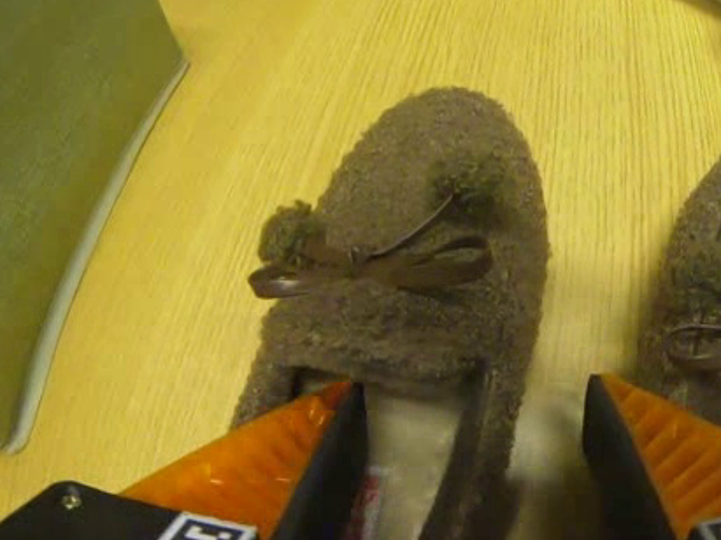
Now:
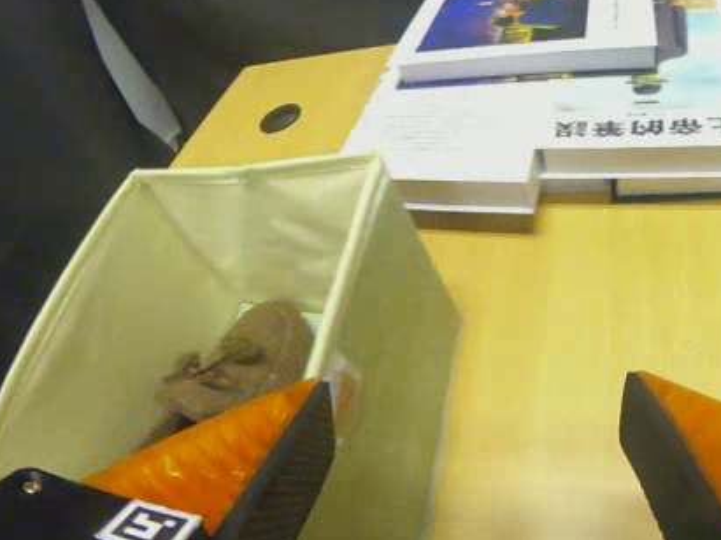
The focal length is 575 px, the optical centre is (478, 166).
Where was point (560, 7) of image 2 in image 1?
out of view
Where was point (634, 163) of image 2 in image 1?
out of view
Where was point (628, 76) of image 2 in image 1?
out of view
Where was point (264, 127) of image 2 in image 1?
out of view
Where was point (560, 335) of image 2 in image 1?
[288, 87]
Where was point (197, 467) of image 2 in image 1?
on the gripper
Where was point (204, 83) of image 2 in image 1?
out of view
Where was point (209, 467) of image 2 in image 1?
on the gripper
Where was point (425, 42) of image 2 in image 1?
out of view
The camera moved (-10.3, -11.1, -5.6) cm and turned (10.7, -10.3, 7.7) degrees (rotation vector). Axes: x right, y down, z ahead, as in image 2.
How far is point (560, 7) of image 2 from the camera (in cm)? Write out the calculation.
Same point in image 1: out of view, so can't triangulate
Depth by eye ≈ 50.7 cm
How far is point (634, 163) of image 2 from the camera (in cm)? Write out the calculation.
Same point in image 1: out of view, so can't triangulate
Depth by eye ≈ 39.8 cm
